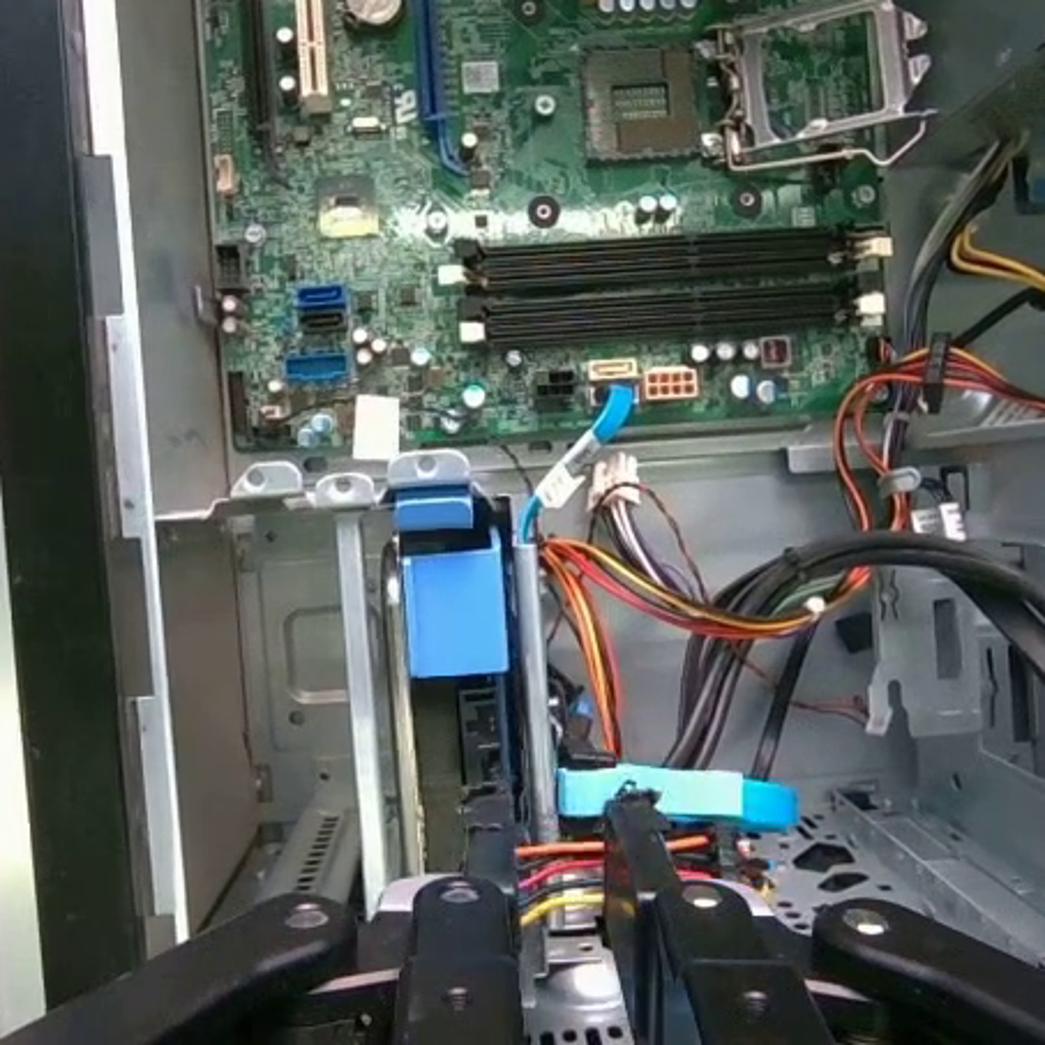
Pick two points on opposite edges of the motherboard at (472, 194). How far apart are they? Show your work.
Physical span ≈ 24.5 cm
Edges: (213, 194), (877, 194)
Span in pixels = 877 - 213 = 664 px
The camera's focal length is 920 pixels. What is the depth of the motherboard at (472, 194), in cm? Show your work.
Distance from the camera = focal length * physical span / span in pixels = 920 * 24.5 / 664 = 33.9 cm
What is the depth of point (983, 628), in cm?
34.4
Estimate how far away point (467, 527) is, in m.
0.20
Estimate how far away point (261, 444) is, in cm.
33.3
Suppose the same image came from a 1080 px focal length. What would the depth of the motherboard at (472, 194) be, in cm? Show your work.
Distance from the camera = focal length * physical span / span in pixels = 1080 * 24.5 / 664 = 39.8 cm
